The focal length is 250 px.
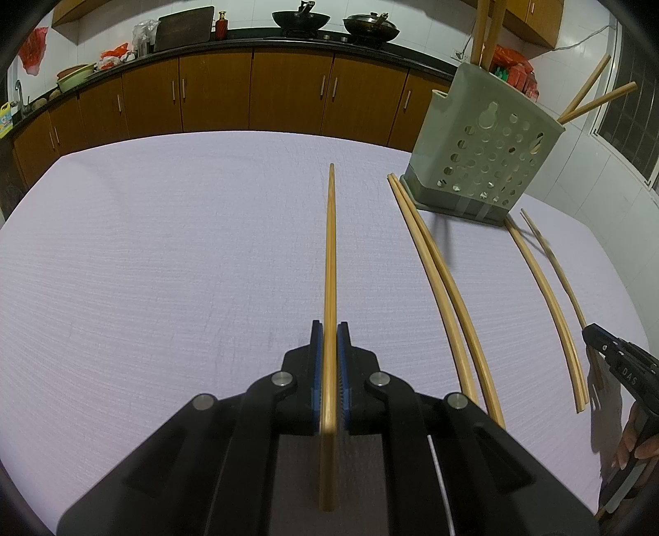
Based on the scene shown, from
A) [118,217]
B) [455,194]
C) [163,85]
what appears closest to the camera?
[118,217]

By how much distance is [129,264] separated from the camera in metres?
0.139

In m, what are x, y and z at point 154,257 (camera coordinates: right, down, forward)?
(-0.122, -0.008, 0.147)

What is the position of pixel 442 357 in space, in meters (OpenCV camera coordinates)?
(0.069, 0.053, 0.135)

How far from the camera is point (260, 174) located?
0.731 ft

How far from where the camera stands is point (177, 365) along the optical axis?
10.7 cm

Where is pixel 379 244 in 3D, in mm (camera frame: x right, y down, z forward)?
(39, -19, 188)

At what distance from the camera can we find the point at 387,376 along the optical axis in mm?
79

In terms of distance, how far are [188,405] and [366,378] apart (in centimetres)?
5.9

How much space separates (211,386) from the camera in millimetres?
105

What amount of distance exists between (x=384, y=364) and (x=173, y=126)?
4.917 ft

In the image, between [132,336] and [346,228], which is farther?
[346,228]

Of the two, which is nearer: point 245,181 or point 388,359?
point 388,359

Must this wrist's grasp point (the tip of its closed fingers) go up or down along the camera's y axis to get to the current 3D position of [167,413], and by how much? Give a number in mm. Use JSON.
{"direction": "down", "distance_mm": 36}

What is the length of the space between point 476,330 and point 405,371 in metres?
0.067

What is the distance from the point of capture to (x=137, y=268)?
0.138 metres

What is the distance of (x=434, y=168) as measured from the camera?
0.640 ft

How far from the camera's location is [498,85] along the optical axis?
0.393ft

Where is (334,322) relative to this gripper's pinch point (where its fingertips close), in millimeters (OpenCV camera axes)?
(3, -7, 2)

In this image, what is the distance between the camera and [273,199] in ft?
0.662

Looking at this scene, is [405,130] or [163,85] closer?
[163,85]

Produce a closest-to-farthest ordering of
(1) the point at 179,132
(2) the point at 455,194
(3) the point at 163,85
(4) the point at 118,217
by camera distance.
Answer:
(4) the point at 118,217, (2) the point at 455,194, (3) the point at 163,85, (1) the point at 179,132

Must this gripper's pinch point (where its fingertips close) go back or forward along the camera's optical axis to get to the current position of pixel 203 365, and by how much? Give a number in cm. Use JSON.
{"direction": "back", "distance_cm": 1.9}

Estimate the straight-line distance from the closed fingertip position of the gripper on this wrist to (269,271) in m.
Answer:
0.056

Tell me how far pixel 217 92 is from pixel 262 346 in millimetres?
1328

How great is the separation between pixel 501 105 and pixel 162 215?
29.1cm

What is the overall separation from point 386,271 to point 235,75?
1.271 metres
